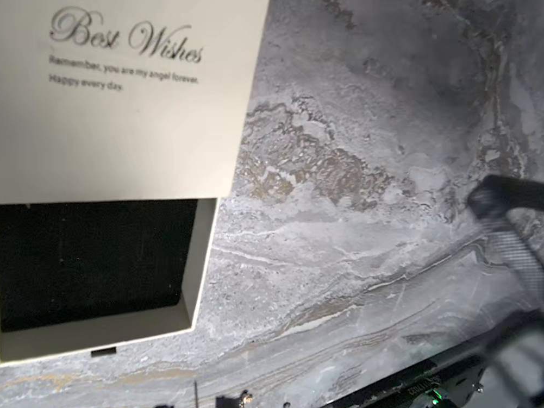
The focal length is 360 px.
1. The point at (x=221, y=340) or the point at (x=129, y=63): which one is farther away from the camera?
point at (x=221, y=340)
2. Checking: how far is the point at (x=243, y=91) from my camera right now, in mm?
117
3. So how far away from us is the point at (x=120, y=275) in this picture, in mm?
133
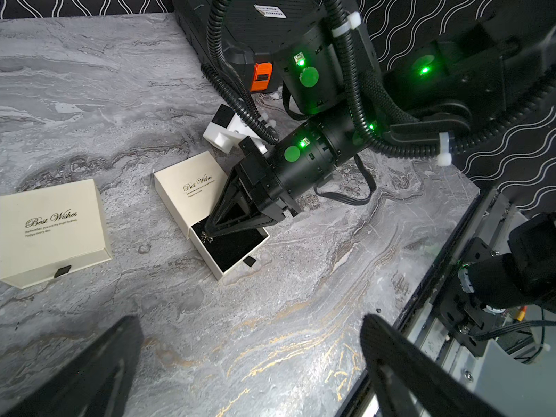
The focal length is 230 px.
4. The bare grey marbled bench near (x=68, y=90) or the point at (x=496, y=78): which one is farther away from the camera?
bare grey marbled bench near (x=68, y=90)
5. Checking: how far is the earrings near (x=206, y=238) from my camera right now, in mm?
265
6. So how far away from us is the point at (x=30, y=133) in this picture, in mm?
261
